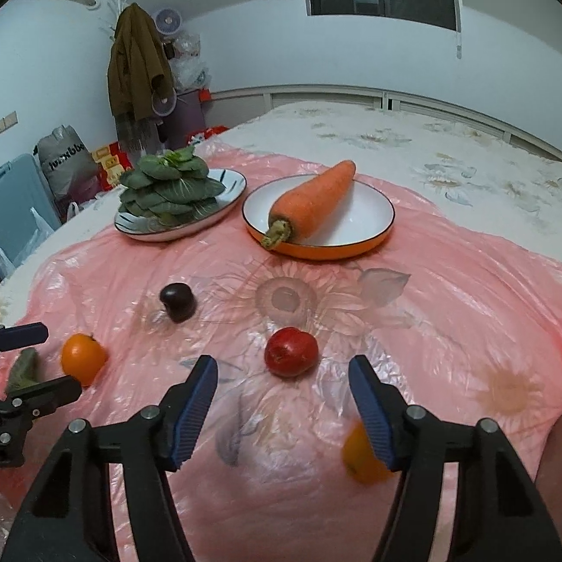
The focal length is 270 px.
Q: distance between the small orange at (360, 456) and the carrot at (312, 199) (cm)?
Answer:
Approximately 22 cm.
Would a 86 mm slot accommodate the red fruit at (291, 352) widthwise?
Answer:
yep
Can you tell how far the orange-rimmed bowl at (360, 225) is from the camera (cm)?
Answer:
Depth: 27 cm.
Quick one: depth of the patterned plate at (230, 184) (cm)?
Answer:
The depth is 35 cm.
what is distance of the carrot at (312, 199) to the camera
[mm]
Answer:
Its depth is about 248 mm.
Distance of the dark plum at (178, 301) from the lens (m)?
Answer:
Depth: 0.19 m.
